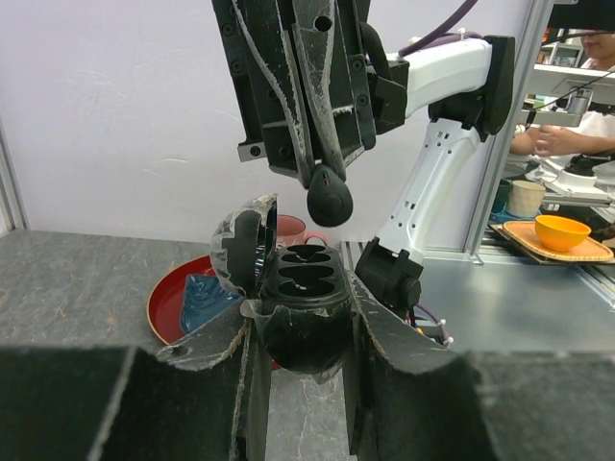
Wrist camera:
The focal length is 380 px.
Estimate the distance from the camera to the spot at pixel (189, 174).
The distance from the camera to the spot at pixel (189, 174) is 79.0 centimeters.
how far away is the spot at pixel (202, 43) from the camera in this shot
Along the camera's viewing axis, the spot at pixel (202, 43) is 68.6 centimeters out.
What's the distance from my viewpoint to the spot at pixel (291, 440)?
The depth of the spot at pixel (291, 440) is 41.5 centimeters.
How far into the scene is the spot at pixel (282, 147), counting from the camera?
In camera coordinates, the spot at pixel (282, 147) has a depth of 20.1 centimeters.
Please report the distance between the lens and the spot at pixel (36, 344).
The spot at pixel (36, 344) has a depth from the camera of 50.9 centimeters.
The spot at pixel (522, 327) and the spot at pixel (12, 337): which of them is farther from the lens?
Of the spot at pixel (522, 327) and the spot at pixel (12, 337), the more remote from the camera is the spot at pixel (522, 327).
